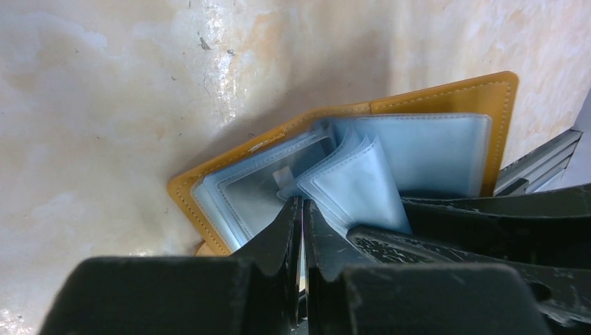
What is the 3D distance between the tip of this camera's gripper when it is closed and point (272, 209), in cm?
1.4

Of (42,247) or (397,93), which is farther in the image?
(397,93)

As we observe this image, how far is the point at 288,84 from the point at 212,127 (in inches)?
1.68

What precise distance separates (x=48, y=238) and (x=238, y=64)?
0.102 m

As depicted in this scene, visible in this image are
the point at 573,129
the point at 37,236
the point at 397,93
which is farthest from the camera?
the point at 573,129

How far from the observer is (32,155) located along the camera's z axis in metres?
0.102

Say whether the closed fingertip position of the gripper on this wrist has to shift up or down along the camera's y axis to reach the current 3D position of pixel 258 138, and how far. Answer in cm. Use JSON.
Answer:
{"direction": "up", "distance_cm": 3.3}

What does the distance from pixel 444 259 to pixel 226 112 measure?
4.62 inches

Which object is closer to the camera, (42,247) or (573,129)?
(42,247)

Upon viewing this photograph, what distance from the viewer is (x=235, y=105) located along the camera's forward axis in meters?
0.137

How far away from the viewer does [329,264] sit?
71 mm

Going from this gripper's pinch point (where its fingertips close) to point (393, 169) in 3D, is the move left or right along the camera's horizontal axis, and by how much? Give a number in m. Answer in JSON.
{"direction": "right", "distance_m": 0.047}

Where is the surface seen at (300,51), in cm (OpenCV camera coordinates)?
(0.0, -5.6, 14.5)

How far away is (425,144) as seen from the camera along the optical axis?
14.0 cm

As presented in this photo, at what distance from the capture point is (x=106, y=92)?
10.7 cm

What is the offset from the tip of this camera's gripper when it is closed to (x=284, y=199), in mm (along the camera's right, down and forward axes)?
(-8, -3, 1)

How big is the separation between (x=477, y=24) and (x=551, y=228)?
0.523ft

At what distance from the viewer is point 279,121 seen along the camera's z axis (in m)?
0.154

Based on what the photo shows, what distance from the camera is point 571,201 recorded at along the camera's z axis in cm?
13.3

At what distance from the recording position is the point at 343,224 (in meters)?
0.155

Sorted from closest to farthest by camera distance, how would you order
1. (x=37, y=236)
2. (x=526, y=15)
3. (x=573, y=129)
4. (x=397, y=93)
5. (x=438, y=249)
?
(x=37, y=236)
(x=438, y=249)
(x=397, y=93)
(x=526, y=15)
(x=573, y=129)

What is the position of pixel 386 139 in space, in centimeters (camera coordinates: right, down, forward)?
(4.0, -1.3, 14.1)

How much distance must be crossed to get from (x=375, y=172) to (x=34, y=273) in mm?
146

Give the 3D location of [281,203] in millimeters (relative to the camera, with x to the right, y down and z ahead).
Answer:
(-10, 18, 152)

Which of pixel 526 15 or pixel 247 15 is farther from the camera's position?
pixel 526 15

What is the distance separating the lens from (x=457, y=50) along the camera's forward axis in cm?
22.0

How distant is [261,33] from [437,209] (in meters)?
0.120
